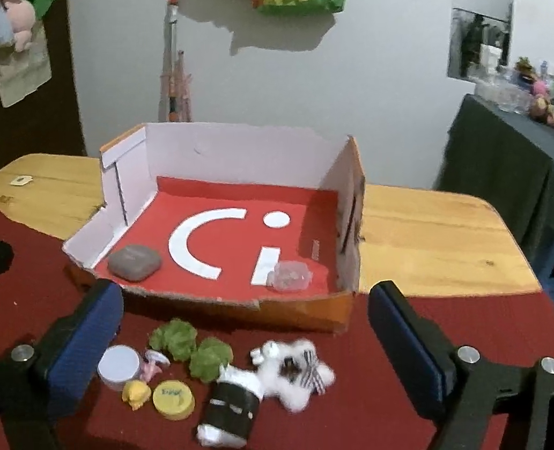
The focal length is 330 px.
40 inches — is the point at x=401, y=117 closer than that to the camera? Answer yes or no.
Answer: no
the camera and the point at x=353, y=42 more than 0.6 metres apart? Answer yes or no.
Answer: yes
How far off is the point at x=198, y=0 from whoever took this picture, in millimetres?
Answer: 1068 millimetres
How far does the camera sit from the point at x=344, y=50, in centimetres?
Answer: 112.7 centimetres
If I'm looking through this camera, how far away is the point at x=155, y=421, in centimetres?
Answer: 20.6 centimetres
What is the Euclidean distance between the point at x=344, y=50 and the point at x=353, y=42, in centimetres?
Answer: 4.8 centimetres
